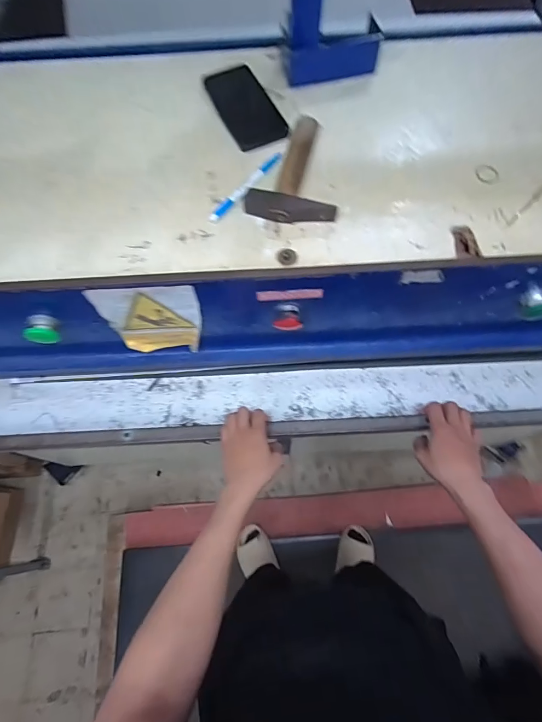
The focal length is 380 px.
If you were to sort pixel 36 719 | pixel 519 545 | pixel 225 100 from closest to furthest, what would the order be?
1. pixel 519 545
2. pixel 225 100
3. pixel 36 719

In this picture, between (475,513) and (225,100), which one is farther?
(225,100)

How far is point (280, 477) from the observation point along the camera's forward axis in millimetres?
1572

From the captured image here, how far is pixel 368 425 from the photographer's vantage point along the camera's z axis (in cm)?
62.3

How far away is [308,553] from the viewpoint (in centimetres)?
133.5

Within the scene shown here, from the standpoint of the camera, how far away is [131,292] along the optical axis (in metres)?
0.466

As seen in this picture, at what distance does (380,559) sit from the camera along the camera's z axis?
155.2 centimetres

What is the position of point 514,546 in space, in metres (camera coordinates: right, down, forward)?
(0.279, 0.212, 0.438)

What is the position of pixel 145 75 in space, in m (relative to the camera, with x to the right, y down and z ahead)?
(-0.191, -0.435, 0.583)

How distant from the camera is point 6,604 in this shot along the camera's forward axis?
1394mm

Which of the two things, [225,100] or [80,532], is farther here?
[80,532]

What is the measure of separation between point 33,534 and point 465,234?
176.1 cm

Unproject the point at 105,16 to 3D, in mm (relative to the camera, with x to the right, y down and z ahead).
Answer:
(-577, -1205, 1337)

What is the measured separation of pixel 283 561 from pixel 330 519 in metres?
0.215

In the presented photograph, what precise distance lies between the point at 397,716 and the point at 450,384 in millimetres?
516

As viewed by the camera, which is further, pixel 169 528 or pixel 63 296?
pixel 169 528

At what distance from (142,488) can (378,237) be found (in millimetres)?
1487

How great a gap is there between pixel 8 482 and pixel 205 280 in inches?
63.68

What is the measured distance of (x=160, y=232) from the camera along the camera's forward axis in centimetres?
47.6

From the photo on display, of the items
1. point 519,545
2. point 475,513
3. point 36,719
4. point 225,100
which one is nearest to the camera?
point 519,545

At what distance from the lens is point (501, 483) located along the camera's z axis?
4.674ft

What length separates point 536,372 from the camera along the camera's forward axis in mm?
678

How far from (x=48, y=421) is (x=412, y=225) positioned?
65.7 centimetres
